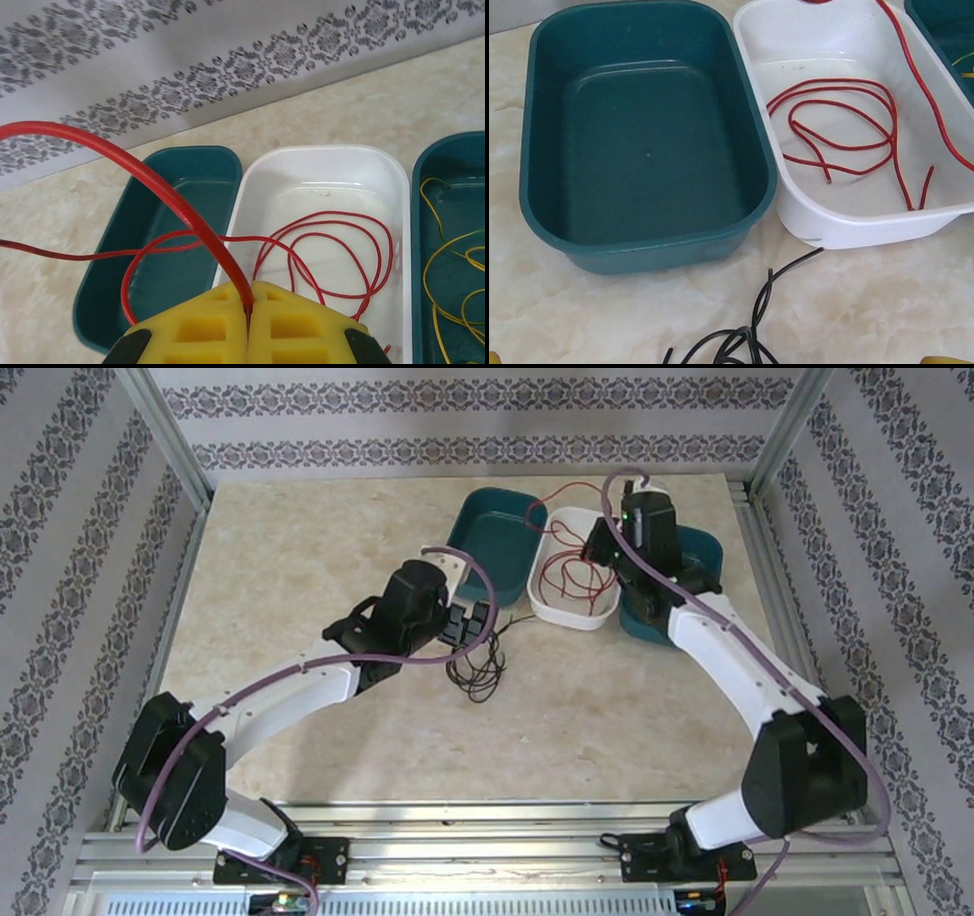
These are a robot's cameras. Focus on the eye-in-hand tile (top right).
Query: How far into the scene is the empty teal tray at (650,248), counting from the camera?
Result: about 9.4 inches
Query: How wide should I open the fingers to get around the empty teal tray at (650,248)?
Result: about 6.4 inches
